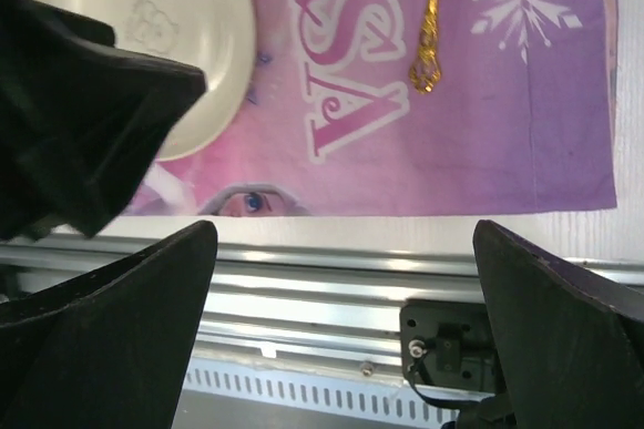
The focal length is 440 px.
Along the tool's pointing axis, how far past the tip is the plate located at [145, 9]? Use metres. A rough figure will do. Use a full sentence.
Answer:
The along-axis distance from the fingertips to the plate located at [145, 9] works out to 0.22 metres.
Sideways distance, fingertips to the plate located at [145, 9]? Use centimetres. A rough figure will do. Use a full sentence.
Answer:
Relative to the jaws, the side-to-side position of the plate located at [145, 9] is 15 centimetres to the left.
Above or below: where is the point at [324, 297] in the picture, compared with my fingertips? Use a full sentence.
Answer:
The point at [324, 297] appears below the fingertips in the picture.
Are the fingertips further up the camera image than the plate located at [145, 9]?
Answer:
No.
